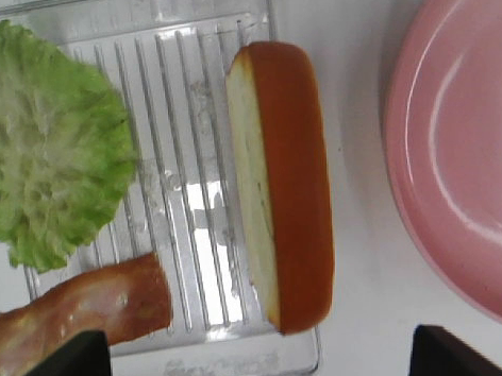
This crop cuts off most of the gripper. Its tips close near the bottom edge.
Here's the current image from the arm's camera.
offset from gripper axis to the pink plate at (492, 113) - 13 cm right / 3 cm up
